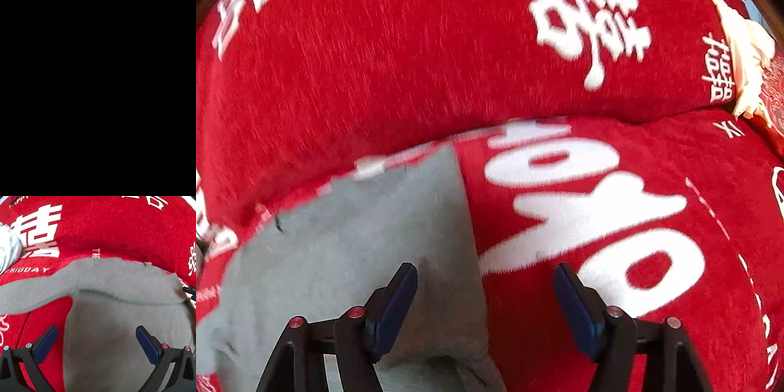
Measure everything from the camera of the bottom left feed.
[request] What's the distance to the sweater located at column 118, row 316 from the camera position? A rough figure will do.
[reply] 7 inches
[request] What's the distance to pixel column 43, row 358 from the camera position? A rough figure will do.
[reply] 2 inches
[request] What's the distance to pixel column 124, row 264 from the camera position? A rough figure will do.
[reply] 13 inches
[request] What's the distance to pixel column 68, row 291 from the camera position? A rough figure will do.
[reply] 8 inches
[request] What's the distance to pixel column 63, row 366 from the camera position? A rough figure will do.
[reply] 4 inches
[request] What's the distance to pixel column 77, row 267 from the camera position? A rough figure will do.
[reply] 11 inches
